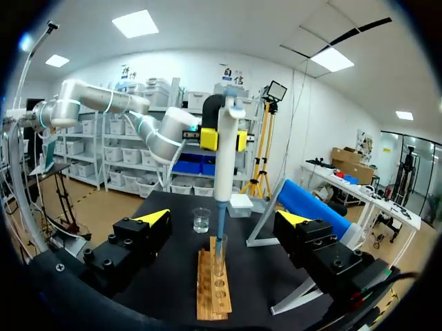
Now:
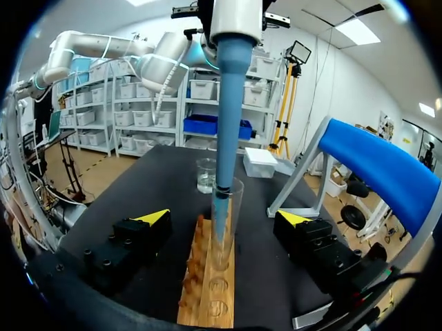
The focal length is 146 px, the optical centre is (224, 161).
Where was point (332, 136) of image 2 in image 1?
[286, 193]
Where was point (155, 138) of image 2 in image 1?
[143, 176]
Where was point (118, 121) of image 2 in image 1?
[107, 156]
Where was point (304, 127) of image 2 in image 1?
[283, 160]
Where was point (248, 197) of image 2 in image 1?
[232, 233]
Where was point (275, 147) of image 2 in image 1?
[256, 182]
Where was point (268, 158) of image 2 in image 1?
[246, 202]
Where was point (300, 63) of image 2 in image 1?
[277, 101]
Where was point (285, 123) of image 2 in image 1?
[264, 159]
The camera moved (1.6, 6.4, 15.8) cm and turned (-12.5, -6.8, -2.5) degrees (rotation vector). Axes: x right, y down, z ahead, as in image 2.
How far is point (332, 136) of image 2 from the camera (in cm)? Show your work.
Same point in image 1: (286, 193)
Lens distortion: too large to triangulate
Estimated depth ≈ 21.9 cm
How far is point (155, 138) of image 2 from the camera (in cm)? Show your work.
Same point in image 1: (143, 176)
Lens distortion: too large to triangulate
Estimated depth ≈ 201.2 cm
